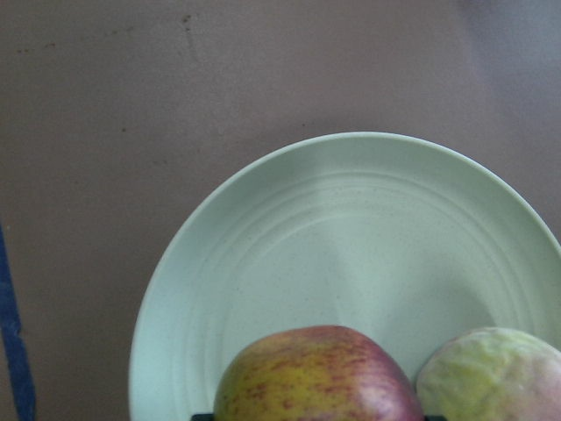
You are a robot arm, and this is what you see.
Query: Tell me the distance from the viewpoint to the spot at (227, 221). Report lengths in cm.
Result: The camera sees the spot at (227, 221) at a depth of 20.3 centimetres.
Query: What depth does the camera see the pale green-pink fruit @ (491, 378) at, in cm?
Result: The photo places the pale green-pink fruit @ (491, 378) at a depth of 16.6 centimetres.
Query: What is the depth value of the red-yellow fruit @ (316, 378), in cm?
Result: In camera coordinates, the red-yellow fruit @ (316, 378) has a depth of 13.5 centimetres.
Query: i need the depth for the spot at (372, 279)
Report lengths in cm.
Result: The z-distance from the camera to the spot at (372, 279) is 22.2 centimetres.
